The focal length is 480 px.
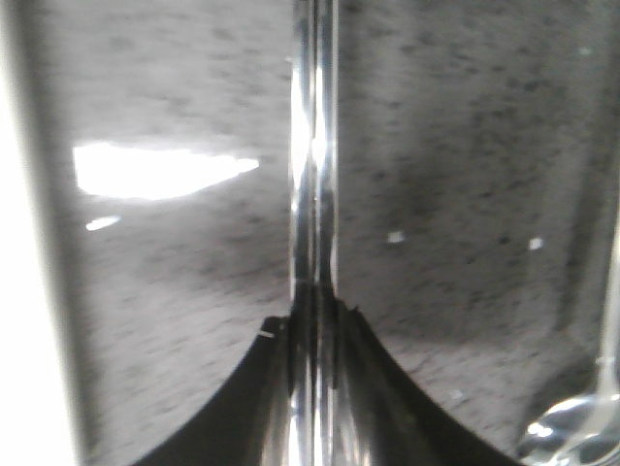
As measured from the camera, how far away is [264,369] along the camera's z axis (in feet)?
0.288

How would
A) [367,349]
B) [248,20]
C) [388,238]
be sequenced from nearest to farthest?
1. [367,349]
2. [248,20]
3. [388,238]

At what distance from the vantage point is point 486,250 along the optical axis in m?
0.138

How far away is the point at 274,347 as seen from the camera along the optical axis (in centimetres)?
9.6

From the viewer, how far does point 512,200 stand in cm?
13.3

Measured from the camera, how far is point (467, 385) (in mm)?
154

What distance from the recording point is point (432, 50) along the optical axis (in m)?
0.119

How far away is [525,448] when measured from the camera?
0.162 meters

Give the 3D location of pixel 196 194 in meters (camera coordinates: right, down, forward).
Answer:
(-0.031, -0.011, 0.132)

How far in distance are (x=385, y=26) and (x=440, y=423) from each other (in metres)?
0.091

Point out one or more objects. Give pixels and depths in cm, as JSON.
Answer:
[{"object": "chopsticks", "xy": [314, 146], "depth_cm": 12.0}]

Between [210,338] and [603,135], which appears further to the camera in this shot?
[210,338]

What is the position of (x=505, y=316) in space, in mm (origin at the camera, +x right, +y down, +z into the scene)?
(58, 25, 145)

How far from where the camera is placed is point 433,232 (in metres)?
0.136

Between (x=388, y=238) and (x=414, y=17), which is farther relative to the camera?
(x=388, y=238)

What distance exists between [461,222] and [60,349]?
124mm

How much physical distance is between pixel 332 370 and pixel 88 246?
0.251 feet

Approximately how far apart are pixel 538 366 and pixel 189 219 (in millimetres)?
115
